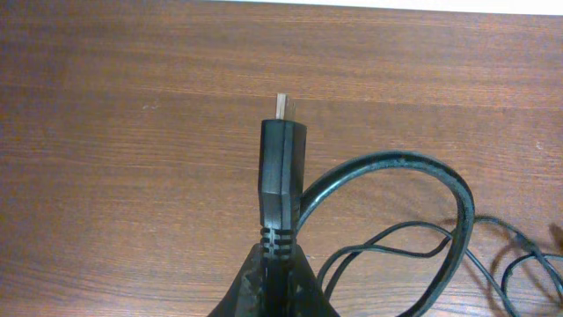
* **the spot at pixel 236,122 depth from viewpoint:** 15.4 in.
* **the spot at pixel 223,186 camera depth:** 14.8 in.
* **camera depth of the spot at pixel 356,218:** 14.4 in.
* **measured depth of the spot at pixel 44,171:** 14.9 in.
